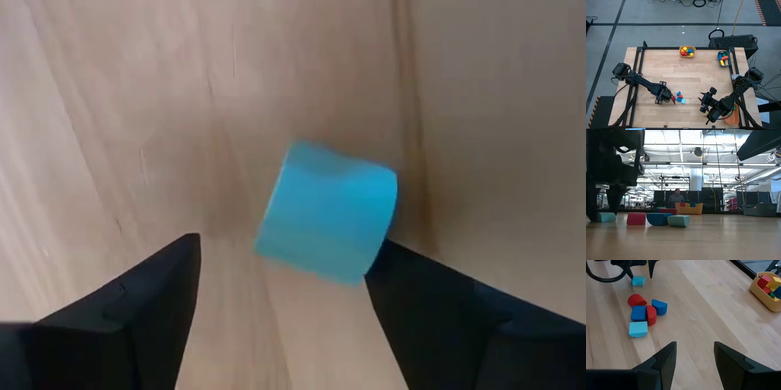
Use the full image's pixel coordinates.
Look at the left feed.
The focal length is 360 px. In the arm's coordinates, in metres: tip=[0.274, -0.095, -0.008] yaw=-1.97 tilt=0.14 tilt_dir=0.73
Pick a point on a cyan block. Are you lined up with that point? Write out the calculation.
Cyan block: pixel (326, 213)
Where the gripper would land: (282, 252)
Offset right in the image ≈ 0.010 m
Offset up in the image ≈ 0.020 m
Image right, in the arm's axes = (cos(yaw), sin(yaw)) = (cos(-1.97), sin(-1.97)) = (-0.389, -0.921)
Image up, in the arm's axes = (-sin(yaw), cos(yaw)) = (0.921, -0.389)
Move = offset right × image right + offset up × image up = 0.010 × (-0.389, -0.921) + 0.020 × (0.921, -0.389) = (0.015, -0.017) m
Target = tip + move = (0.274, -0.095) + (0.015, -0.017) = (0.289, -0.112) m
Length of the move = √(0.015² + (-0.017)²) = 0.023 m
Lined up (within 0.02 m)? 0.023 ≥ 0.02, so no
